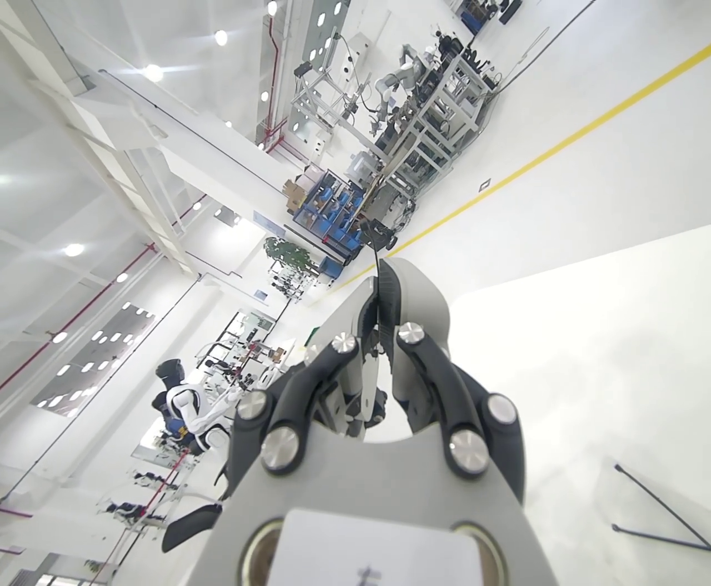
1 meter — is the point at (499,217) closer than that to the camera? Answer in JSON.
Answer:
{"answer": false}
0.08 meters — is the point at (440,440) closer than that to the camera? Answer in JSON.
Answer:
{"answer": true}
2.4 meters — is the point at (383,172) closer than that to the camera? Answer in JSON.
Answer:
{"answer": false}
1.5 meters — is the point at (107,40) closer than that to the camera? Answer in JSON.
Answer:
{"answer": false}
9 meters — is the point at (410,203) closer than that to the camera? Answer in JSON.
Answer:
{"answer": true}
